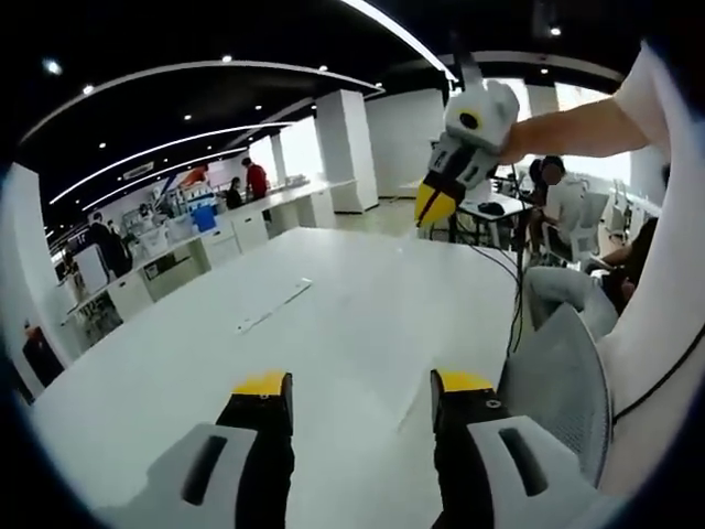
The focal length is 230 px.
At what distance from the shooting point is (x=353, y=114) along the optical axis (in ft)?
11.869

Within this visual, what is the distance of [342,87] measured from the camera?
3482 mm

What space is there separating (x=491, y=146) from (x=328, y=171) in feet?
14.433

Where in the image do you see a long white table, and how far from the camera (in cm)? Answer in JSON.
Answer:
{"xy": [331, 320], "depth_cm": 55.1}

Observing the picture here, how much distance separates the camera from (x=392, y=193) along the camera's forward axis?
189.84 inches

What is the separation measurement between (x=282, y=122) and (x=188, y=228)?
4301mm

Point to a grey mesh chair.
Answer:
(562, 369)

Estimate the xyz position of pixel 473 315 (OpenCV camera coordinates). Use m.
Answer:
(0.259, 0.116, 0.479)

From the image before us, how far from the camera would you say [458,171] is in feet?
0.785

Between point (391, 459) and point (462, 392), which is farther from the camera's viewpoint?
point (391, 459)

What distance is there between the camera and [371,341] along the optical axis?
471mm

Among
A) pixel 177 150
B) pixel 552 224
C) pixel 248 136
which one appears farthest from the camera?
pixel 248 136

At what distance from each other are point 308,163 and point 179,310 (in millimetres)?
5243

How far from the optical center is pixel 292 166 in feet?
18.261

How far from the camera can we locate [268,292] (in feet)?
2.348

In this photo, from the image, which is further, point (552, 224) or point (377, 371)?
point (552, 224)

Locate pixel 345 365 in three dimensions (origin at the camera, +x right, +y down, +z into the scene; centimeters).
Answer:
(-2.7, 19.3, 41.9)

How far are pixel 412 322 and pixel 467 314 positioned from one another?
0.430 ft

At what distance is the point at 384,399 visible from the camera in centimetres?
33.8
